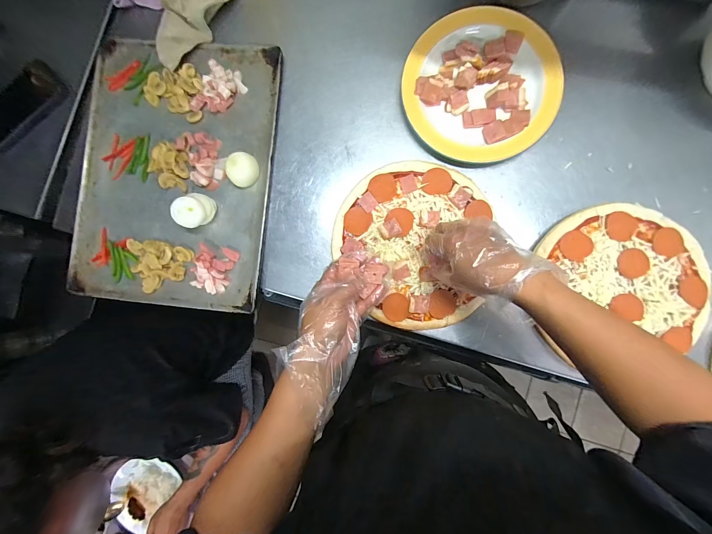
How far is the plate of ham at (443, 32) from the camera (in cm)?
47.9
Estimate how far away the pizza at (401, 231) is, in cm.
47.8
